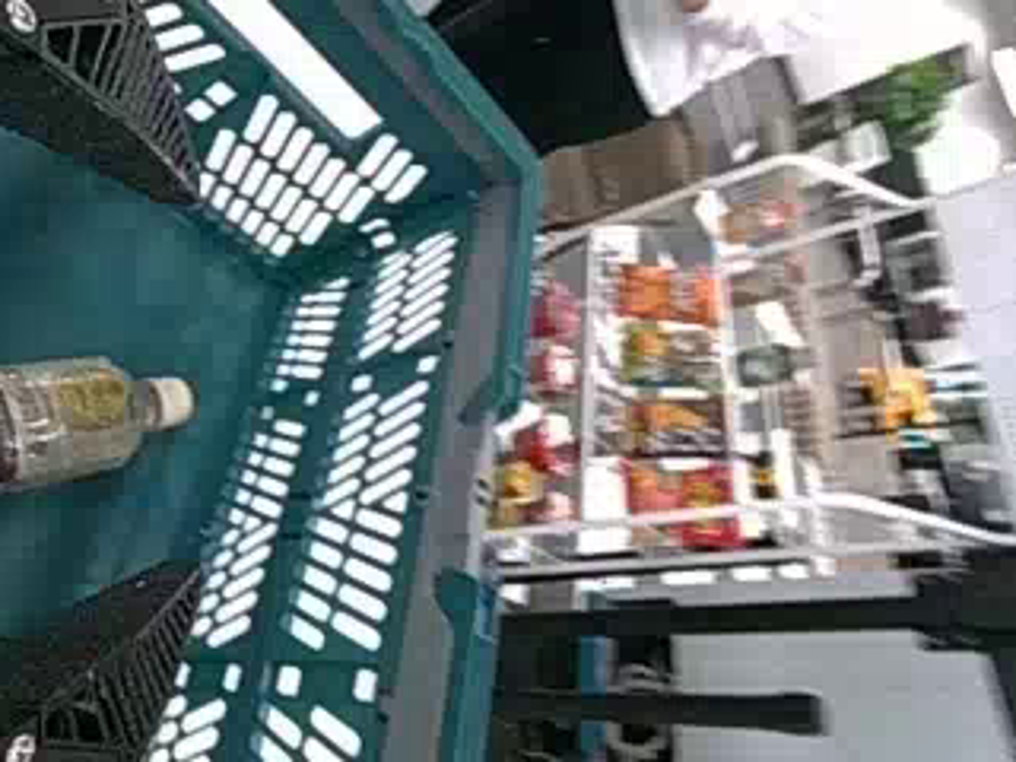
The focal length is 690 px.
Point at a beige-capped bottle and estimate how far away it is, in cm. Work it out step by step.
Location: (55, 427)
Edges: (43, 364), (56, 480)
Span in the image = sqrt((56 - 43)^2 + (480 - 364)^2) = 117 px
Physical span ≈ 6.1 cm
Distance from the camera = focal length * physical span / span in the image = 690 * 6.1 / 117 = 36.0 cm
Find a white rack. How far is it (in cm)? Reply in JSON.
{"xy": [890, 512], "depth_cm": 100.8}
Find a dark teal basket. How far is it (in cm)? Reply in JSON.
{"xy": [512, 268], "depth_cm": 38.5}
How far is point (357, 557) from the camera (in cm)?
34.7
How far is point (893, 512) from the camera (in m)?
1.009
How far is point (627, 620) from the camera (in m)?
1.270
